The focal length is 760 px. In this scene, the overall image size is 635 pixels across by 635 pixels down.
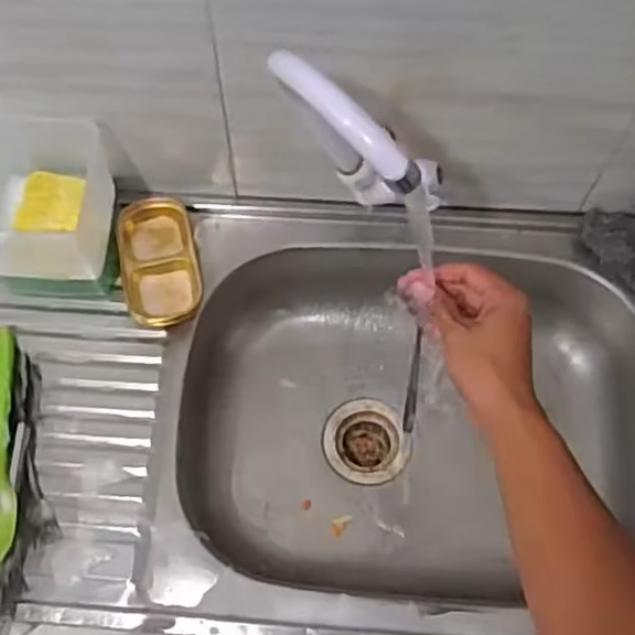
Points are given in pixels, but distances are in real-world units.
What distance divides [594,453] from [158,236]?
0.568 meters

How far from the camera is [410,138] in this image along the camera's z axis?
2.584 feet

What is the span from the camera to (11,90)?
79.9cm

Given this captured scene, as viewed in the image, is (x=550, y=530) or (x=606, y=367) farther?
(x=606, y=367)

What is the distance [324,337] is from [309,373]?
4.8cm

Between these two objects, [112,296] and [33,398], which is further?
[112,296]

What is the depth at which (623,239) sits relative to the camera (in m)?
0.863

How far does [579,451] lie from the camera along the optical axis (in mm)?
921

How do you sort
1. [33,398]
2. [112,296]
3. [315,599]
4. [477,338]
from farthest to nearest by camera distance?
1. [112,296]
2. [33,398]
3. [315,599]
4. [477,338]

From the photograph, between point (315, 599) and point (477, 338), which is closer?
point (477, 338)

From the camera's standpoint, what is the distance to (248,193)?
0.900 meters

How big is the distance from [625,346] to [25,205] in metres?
0.681

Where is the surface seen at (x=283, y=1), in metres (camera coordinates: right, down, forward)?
(-0.029, -0.258, 0.654)

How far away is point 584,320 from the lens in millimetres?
927

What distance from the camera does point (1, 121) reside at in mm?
808

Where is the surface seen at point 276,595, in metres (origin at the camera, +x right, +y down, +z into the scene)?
(-0.041, 0.275, 0.732)

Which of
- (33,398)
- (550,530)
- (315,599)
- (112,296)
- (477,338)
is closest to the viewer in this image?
(550,530)

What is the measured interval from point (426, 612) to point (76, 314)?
0.503m

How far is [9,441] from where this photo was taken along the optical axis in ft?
2.494

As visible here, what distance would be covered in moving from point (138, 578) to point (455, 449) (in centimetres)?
38.7

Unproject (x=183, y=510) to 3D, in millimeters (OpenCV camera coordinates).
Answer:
(-140, 202, 778)

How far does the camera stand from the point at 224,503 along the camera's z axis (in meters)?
0.860

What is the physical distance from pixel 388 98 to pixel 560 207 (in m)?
0.264
